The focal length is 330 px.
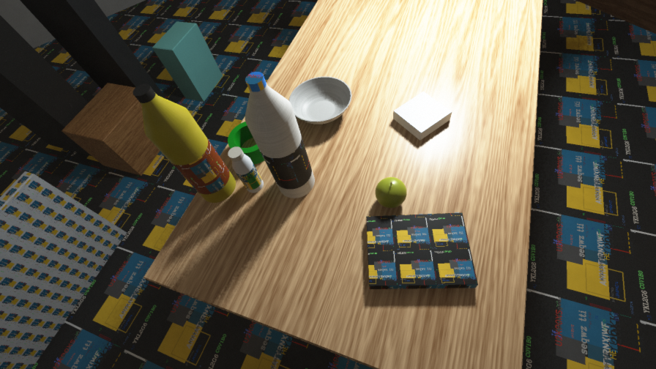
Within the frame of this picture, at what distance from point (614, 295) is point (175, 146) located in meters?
1.67

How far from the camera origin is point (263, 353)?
1375 mm

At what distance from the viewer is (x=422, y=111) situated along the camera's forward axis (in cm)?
81.2

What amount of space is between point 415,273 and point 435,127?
37.3 centimetres

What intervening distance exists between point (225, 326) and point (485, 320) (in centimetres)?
121.0

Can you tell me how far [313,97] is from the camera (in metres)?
0.92

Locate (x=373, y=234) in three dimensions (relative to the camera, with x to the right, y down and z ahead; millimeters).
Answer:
(93, 101, 664)

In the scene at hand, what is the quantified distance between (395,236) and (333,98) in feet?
1.46

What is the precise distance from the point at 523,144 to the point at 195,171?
73.2 centimetres

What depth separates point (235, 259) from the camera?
0.70m

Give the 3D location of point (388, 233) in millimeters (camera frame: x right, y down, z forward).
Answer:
(122, 98, 661)

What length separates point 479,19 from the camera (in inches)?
40.11

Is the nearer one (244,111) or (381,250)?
(381,250)

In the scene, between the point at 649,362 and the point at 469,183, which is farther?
the point at 649,362

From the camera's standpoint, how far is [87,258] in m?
1.61

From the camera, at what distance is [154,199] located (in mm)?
1893

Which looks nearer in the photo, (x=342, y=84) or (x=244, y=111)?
(x=342, y=84)

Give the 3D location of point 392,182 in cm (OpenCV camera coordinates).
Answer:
(13.2, -0.4, 67.7)

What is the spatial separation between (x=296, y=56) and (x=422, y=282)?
0.79 metres

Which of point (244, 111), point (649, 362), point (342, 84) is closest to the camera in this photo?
point (342, 84)

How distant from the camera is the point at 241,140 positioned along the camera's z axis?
34.05 inches

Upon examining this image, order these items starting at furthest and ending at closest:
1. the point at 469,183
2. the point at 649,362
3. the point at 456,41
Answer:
1. the point at 649,362
2. the point at 456,41
3. the point at 469,183

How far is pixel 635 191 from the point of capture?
5.007 feet
